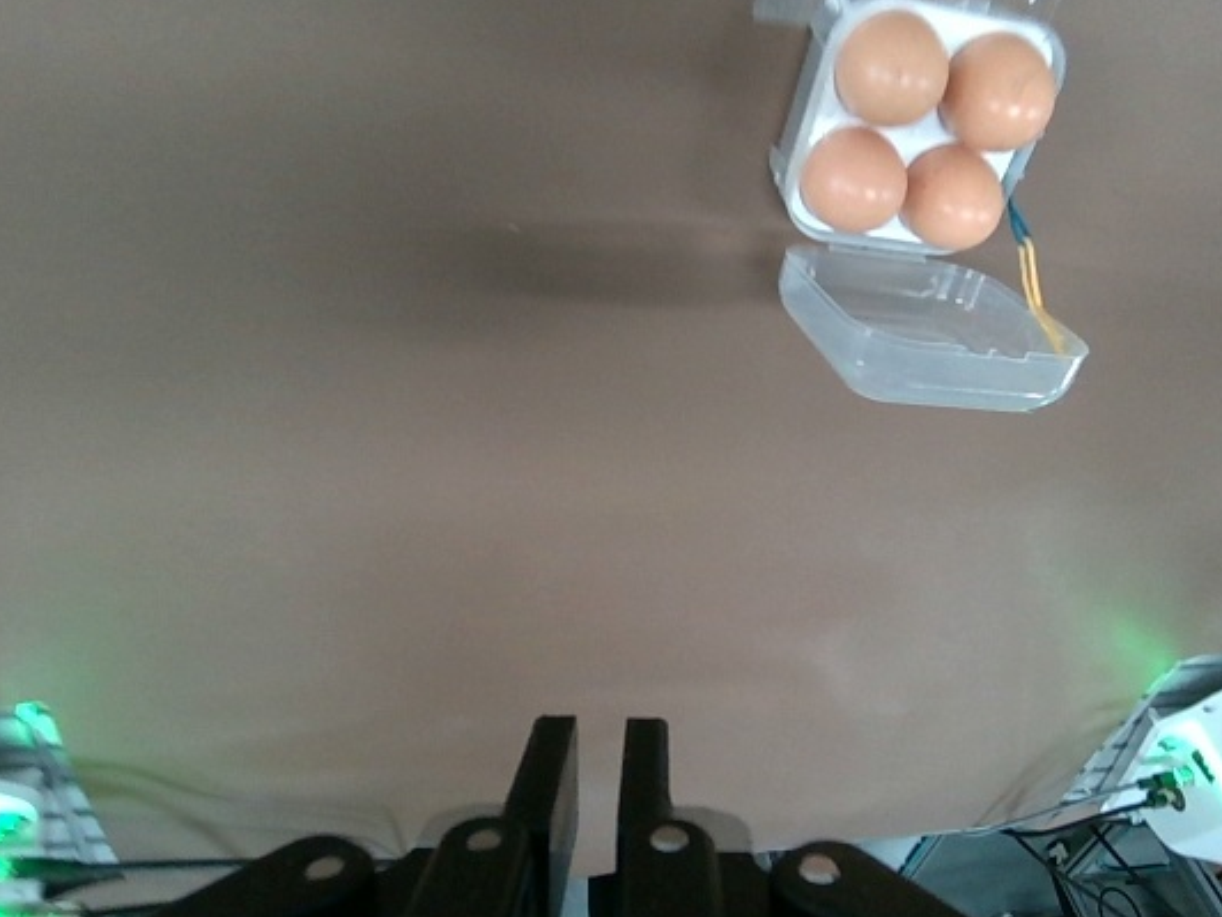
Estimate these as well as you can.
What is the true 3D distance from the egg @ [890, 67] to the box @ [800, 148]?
4.9 cm
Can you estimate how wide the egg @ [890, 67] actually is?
4.2 cm
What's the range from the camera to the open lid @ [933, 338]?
31.3 cm
